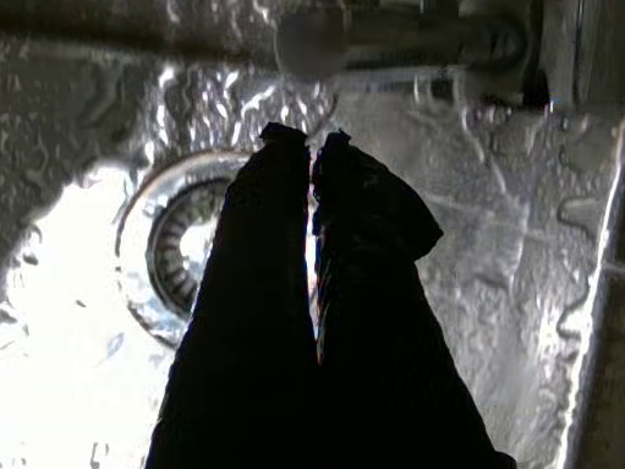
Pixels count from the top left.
distance camera pixel [29, 317]
42.2 cm
distance camera pixel [498, 15]
16.8 cm
distance camera pixel [98, 295]
43.0 cm
